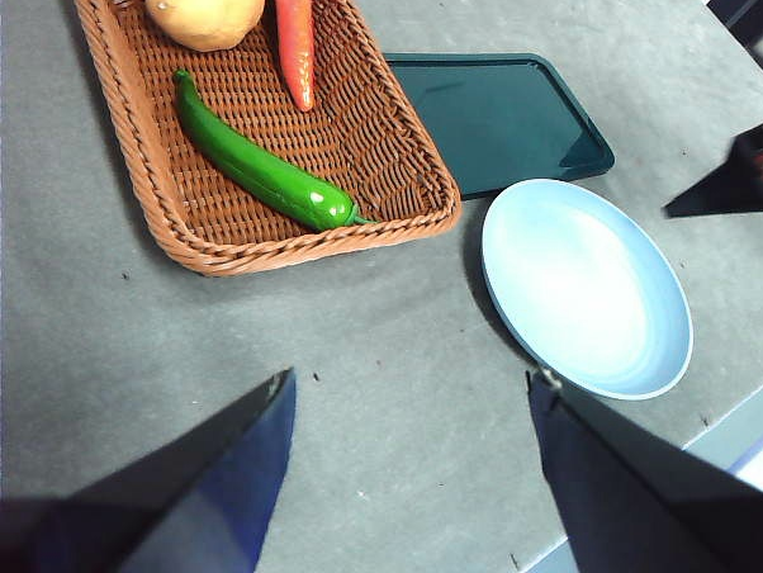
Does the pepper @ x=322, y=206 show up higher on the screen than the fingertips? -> yes
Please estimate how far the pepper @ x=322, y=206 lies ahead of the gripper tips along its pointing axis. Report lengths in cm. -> 24.7
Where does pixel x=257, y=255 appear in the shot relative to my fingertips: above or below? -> above
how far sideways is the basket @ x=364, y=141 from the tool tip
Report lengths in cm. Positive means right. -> -3.9
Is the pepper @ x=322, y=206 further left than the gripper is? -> yes
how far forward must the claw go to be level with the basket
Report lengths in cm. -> 33.0
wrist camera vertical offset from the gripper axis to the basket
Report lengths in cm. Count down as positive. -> -1.1
